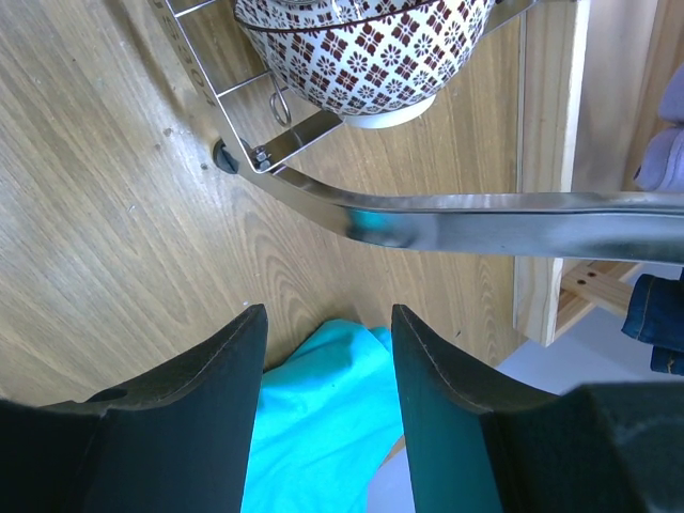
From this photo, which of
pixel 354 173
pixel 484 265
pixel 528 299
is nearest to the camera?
pixel 354 173

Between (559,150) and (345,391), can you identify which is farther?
(559,150)

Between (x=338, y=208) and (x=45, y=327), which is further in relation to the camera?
(x=45, y=327)

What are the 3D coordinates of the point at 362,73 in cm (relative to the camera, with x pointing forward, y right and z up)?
(15.6, 0.7, 6.9)

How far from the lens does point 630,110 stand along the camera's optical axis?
511 millimetres

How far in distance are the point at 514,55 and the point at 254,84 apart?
0.249 metres

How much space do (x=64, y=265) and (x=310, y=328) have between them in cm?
19.4

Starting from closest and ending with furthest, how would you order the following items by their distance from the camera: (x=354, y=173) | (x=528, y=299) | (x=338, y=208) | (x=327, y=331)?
1. (x=338, y=208)
2. (x=354, y=173)
3. (x=327, y=331)
4. (x=528, y=299)

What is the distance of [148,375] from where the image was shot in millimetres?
87

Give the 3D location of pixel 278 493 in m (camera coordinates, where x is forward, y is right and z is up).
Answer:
(0.403, -0.064, -0.227)

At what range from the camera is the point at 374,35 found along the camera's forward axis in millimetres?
142

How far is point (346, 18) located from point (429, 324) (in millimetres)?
371

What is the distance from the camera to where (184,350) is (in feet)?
1.019

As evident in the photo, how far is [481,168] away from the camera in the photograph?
41.1 centimetres

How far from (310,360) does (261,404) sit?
0.052 m

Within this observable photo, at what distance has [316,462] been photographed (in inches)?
16.48

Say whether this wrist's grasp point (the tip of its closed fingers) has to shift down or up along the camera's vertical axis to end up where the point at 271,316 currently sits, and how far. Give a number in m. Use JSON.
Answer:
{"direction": "down", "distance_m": 0.028}

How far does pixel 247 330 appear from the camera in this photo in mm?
119

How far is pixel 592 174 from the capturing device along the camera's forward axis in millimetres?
524

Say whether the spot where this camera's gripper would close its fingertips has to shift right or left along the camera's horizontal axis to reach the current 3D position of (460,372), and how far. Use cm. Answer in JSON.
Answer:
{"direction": "right", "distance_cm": 2.9}

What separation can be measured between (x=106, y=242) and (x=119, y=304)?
44 millimetres

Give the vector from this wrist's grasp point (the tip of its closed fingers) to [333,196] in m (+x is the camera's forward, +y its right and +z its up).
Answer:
(0.022, 0.002, 0.045)

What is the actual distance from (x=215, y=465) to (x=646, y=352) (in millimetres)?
691

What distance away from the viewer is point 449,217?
140 millimetres

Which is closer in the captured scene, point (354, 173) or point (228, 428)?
point (228, 428)

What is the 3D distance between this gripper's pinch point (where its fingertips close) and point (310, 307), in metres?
0.215

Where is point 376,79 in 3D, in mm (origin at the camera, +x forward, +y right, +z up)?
(159, 12, 68)
